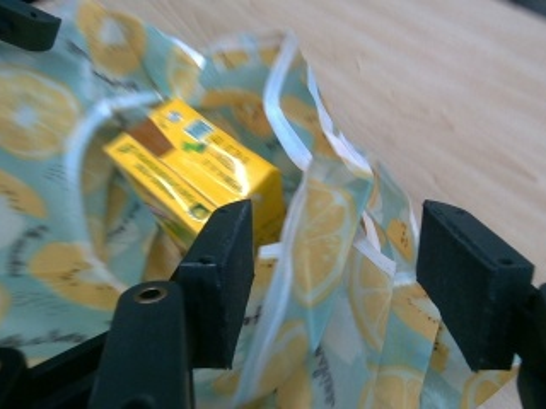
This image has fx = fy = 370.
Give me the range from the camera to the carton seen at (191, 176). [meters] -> 0.149 meters
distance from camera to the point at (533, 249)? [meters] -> 0.229 meters
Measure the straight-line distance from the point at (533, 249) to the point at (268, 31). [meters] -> 0.298 meters
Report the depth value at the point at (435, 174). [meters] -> 0.264 meters
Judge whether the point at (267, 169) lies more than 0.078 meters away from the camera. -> yep
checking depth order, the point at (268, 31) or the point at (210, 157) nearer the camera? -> the point at (210, 157)
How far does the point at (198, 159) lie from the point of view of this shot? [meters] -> 0.153 meters
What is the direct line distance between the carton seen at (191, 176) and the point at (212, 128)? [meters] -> 0.025 meters
